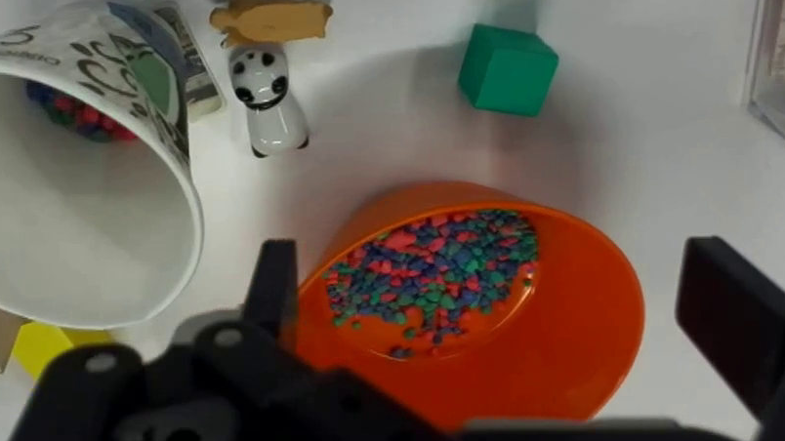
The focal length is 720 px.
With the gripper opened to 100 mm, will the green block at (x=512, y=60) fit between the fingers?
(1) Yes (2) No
1
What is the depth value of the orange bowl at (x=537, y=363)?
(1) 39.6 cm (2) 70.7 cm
1
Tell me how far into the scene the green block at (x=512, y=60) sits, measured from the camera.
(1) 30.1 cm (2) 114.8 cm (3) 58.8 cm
1
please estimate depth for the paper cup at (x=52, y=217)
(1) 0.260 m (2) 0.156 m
1
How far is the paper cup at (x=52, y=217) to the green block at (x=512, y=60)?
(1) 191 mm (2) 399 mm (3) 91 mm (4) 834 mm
1
